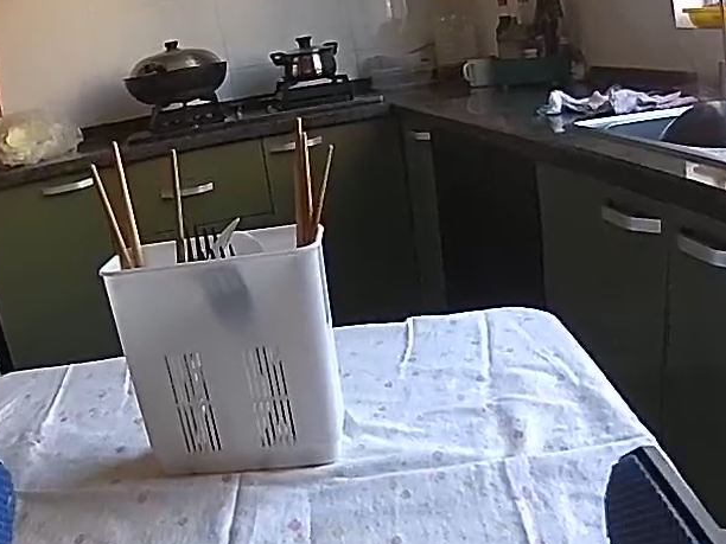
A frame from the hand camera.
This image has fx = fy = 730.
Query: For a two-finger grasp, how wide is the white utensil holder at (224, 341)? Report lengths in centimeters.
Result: That'd be about 13.9 cm.
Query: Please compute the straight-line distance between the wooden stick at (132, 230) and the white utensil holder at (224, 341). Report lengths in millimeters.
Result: It's about 110 mm.
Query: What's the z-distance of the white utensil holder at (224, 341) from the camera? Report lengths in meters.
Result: Around 0.468 m.
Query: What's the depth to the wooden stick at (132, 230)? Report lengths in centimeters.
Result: Approximately 50.9 cm.
